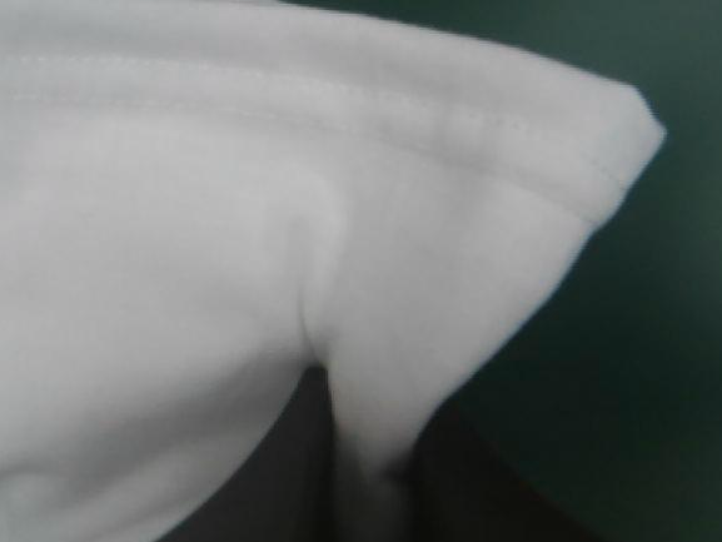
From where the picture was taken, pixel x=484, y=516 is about 7.2 cm away.
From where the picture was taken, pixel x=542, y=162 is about 10.7 cm away.
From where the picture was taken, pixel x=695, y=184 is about 10.3 cm away.
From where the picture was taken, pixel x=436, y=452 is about 8.8 cm away.
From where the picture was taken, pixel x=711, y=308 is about 10.6 cm away.
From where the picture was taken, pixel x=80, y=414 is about 12.1 cm away.
